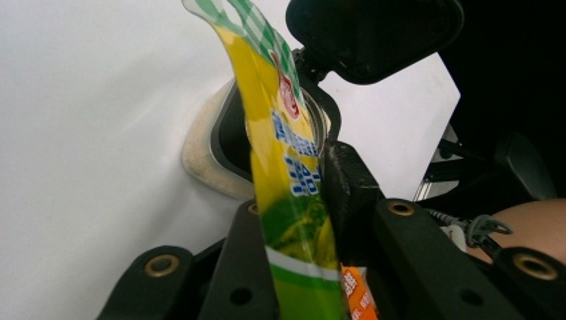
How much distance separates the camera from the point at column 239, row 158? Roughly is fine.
roughly 15 centimeters
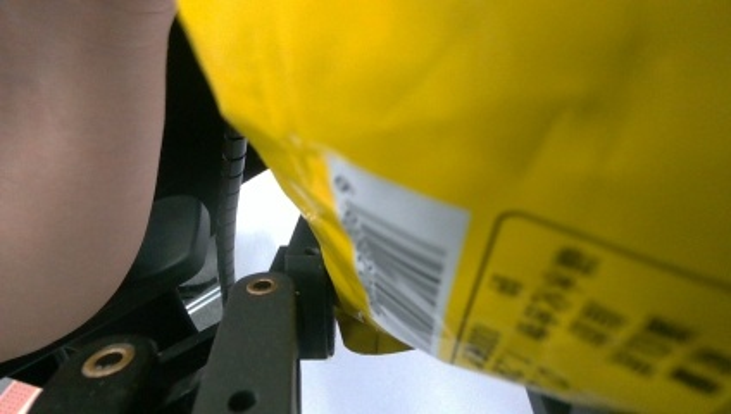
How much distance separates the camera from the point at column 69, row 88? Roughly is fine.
roughly 13 centimeters
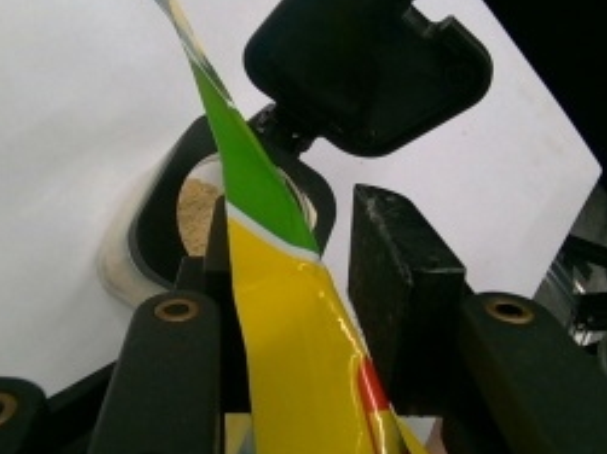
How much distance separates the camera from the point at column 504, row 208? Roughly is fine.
roughly 41 centimeters
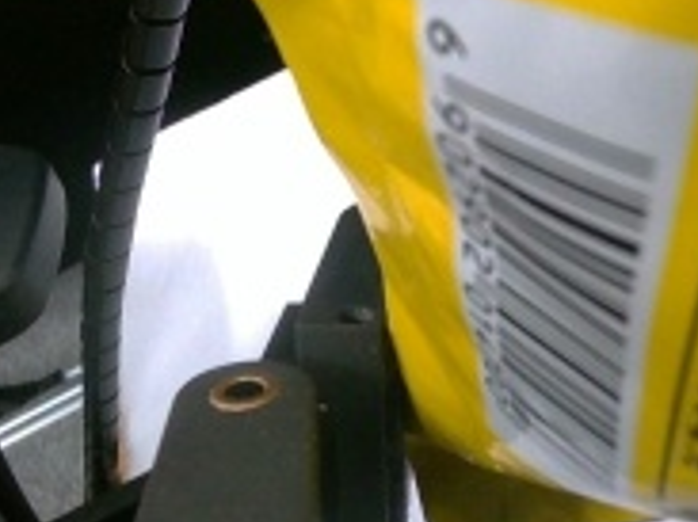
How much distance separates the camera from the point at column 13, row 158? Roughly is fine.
roughly 29 centimeters
